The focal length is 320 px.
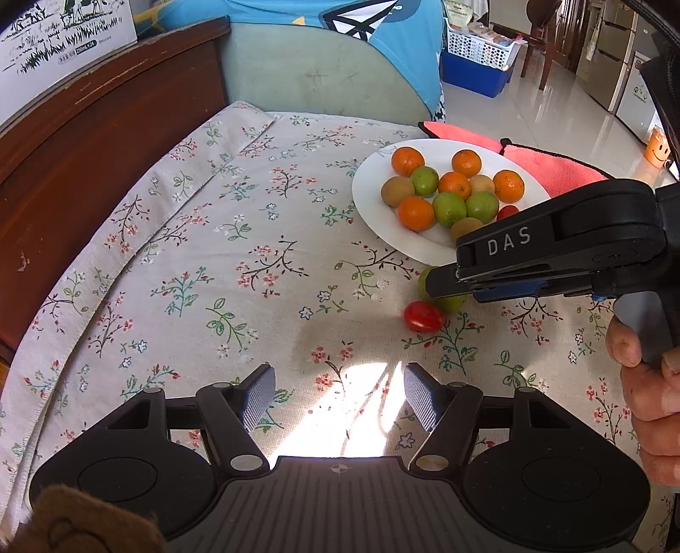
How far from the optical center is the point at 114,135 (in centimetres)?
22.4

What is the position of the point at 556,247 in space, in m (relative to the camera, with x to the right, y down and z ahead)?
(0.071, -0.015, 0.086)

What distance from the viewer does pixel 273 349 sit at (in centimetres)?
20.4

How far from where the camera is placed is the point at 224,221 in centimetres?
27.9

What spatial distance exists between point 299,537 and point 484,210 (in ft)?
0.88

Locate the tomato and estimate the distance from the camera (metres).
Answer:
[423, 316], 0.200 metres

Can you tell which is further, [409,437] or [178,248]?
[178,248]

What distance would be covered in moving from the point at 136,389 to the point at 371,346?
0.554 feet

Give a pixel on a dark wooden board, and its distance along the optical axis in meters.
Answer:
(85, 149), 0.195 meters

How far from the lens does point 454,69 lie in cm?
135.8

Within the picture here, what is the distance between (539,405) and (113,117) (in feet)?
1.23

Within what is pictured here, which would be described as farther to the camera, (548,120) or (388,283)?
(548,120)

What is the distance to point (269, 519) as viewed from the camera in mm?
45

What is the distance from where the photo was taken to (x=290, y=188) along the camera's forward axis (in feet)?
1.00

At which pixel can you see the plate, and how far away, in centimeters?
(370,200), 27.4 centimeters

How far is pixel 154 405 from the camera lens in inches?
3.06

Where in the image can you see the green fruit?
(451, 303)

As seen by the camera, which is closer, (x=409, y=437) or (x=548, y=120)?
(x=409, y=437)

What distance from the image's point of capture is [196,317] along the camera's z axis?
217mm

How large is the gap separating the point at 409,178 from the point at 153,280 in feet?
0.82

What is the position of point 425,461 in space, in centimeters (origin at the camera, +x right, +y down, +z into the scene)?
(1.9, 3.7, 6.2)
